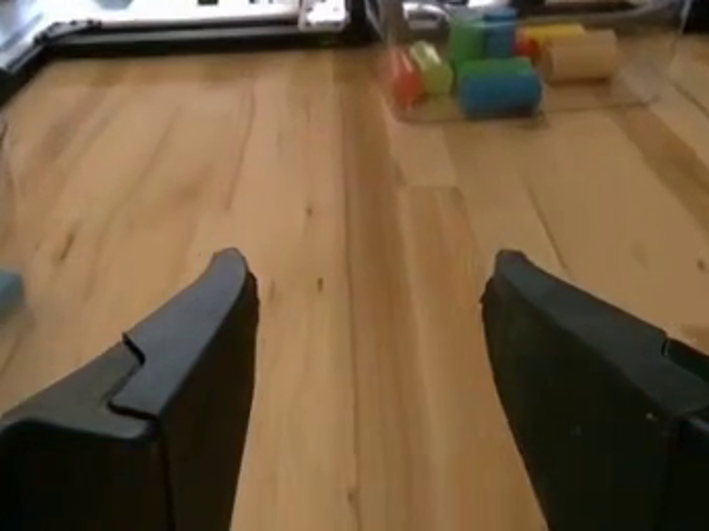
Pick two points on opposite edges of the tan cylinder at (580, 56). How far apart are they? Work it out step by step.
Real span: about 7.2 cm
Edges: (540, 56), (619, 56)
Span in pixels = 619 - 540 = 79 px
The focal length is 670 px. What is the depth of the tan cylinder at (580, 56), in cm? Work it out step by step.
Distance from the camera = focal length * real span / span in pixels = 670 * 7.2 / 79 = 61.1 cm
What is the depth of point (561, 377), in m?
0.079
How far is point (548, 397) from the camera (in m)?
0.082
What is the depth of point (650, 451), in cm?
6.2
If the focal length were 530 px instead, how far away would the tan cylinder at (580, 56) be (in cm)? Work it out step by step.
Distance from the camera = focal length * real span / span in pixels = 530 * 7.2 / 79 = 48.3 cm
